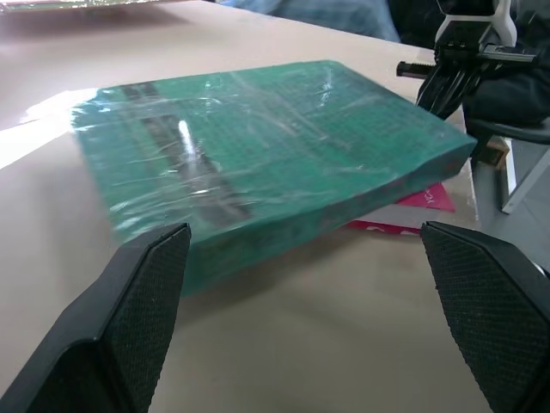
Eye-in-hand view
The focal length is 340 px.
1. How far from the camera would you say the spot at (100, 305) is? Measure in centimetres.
6.1 cm
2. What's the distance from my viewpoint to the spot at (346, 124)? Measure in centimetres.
23.3 cm
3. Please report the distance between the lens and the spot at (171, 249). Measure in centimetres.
8.5 cm
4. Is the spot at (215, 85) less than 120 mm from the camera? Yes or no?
no
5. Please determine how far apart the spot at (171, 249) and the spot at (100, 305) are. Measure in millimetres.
26 mm
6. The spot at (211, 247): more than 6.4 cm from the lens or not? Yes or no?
yes
